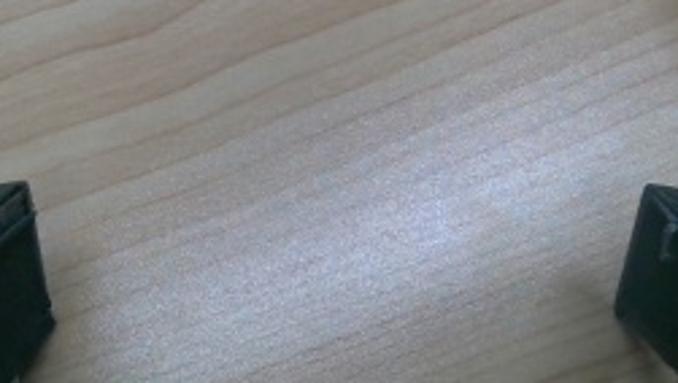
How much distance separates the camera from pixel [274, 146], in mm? 111
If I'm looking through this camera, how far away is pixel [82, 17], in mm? 120
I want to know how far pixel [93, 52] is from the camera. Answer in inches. 4.6
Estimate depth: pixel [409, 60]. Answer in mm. 122
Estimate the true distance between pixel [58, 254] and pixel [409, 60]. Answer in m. 0.077
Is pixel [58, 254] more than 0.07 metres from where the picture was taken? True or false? True
